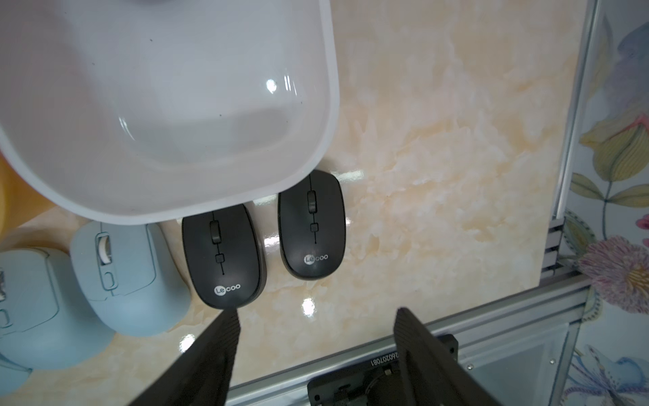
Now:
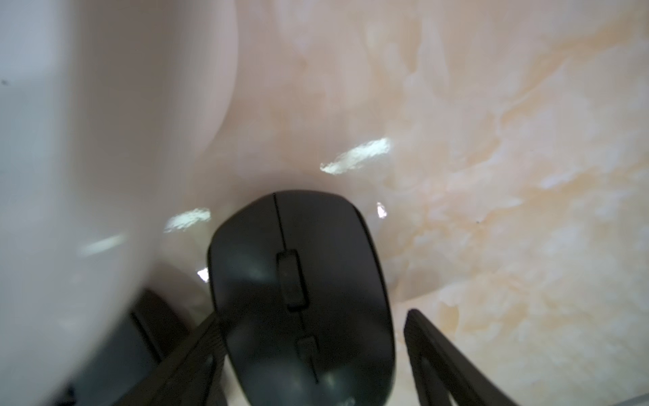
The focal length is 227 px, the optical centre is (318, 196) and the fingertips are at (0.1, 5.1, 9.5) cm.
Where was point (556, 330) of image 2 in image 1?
[425, 258]
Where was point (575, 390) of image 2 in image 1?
[438, 297]
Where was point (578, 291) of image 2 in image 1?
[433, 238]
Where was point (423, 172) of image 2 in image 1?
[365, 172]
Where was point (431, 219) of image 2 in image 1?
[368, 191]
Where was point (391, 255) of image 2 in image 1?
[350, 206]
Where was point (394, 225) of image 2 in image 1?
[353, 192]
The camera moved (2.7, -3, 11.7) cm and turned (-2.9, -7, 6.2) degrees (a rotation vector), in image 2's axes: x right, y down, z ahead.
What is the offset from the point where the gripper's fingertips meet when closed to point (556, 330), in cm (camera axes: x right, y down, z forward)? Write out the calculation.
In image 1: (425, 258)
Lens distortion: small
With the camera's turn undone = (425, 258) rotated by (2.9, 7, -6.2) degrees = (466, 236)
Parallax in y = 236 - 330 = -94 px
Pixels from centre = 236 - 196 = 40 px
Depth = (focal length · move down - pixels from centre · move ahead) / parallax = (227 · (-3) - 40 · 11.7) / (-94) = (-681 - 468) / (-94) = -1149 / (-94) = 12.2 cm
Right of the camera ≈ 12.8 cm
Down from the camera ≈ 6.7 cm
From the fingertips = (right, down, depth) - fingertips = (12.8, 6.7, 12.2) - (0.1, 5.1, 9.5) = (12.7, 1.6, 2.7) cm
Between the fingers? no
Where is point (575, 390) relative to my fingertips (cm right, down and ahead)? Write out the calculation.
In image 1: (438, 297)
Lens distortion: small
With the camera's turn undone = (438, 297) rotated by (2.9, 7, -6.2) degrees = (484, 275)
Parallax in y = 275 - 390 = -115 px
Pixels from centre = 275 - 196 = 79 px
Depth = (focal length · move down - pixels from centre · move ahead) / parallax = (227 · (-3) - 79 · 11.7) / (-115) = (-681 - 924.3) / (-115) = -1605.3 / (-115) = 14.0 cm
Right of the camera ≈ 15.9 cm
Down from the camera ≈ 11.2 cm
From the fingertips = (right, down, depth) - fingertips = (15.9, 11.2, 14.0) - (0.1, 5.1, 9.5) = (15.8, 6.1, 4.5) cm
Between the fingers? no
